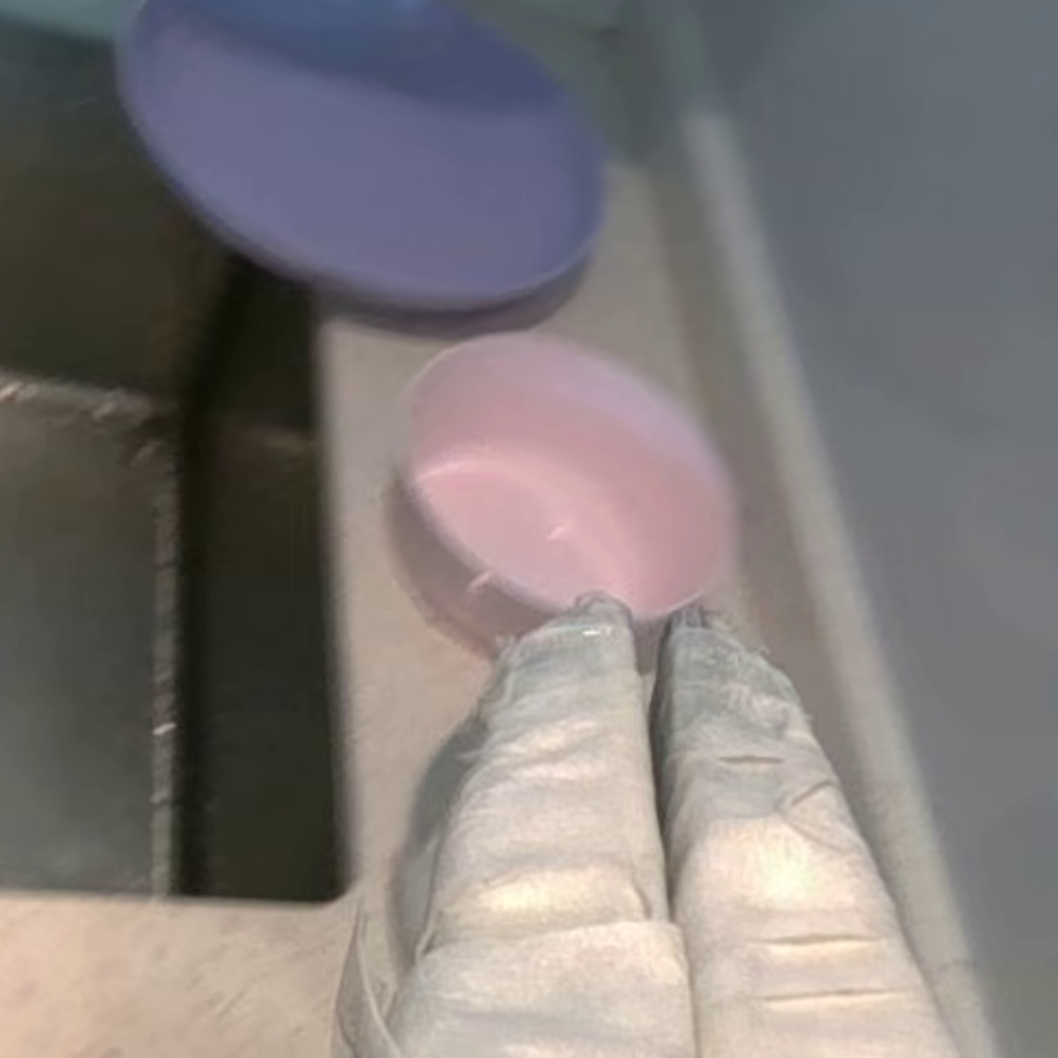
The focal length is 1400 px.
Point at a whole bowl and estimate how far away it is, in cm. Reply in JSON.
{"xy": [565, 490], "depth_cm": 54.3}
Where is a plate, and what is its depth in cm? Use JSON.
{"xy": [362, 126], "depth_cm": 59.8}
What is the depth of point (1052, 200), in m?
0.427
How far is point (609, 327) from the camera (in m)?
0.597
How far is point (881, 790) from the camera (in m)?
0.459
